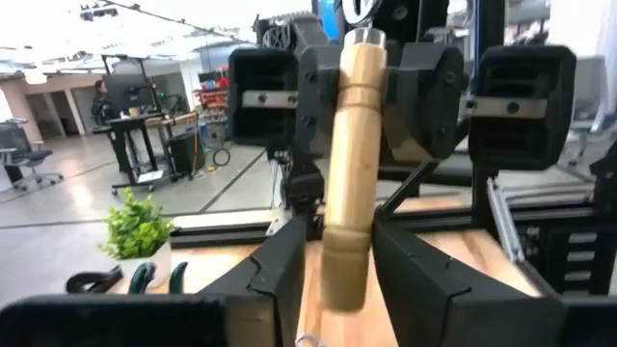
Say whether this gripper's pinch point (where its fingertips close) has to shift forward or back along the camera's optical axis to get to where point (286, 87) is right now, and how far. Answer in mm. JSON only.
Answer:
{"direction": "forward", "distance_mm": 81}

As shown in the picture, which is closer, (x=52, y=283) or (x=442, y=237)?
(x=442, y=237)

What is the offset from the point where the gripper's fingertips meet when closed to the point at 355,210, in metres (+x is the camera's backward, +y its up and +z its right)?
(0.006, 0.008, 0.004)

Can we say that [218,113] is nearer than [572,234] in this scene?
No

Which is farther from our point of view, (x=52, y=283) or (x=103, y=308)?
(x=52, y=283)

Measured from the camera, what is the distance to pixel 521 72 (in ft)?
0.52

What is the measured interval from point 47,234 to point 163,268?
337.1 cm

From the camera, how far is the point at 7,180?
455.1cm

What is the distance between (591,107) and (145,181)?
501.2 centimetres

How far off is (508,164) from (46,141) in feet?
22.03

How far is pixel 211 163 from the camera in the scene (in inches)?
179.74

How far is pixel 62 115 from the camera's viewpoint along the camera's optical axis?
201.68 inches

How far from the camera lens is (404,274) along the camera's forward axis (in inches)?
3.07

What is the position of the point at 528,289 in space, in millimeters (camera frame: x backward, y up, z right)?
(-450, -165, 317)

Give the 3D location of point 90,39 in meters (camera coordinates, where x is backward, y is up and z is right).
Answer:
(-4.513, 2.012, -3.229)

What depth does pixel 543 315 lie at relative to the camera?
0.124 feet

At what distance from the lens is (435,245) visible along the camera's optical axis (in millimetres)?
589

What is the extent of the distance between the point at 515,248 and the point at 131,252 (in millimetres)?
659

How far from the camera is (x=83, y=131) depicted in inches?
204.94

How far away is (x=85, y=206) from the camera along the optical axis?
3625mm

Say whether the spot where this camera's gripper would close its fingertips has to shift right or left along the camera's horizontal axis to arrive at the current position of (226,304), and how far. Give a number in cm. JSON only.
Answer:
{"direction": "left", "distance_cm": 2.0}

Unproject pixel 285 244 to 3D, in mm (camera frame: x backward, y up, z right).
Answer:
(-82, -18, -7)

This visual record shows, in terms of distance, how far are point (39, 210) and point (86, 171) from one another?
4.917 ft

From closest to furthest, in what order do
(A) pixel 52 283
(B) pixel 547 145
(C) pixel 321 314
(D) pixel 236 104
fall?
(B) pixel 547 145 → (D) pixel 236 104 → (C) pixel 321 314 → (A) pixel 52 283

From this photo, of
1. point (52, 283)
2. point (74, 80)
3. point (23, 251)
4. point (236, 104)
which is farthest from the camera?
point (74, 80)

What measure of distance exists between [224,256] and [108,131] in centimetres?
376.4

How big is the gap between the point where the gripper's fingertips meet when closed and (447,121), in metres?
0.08
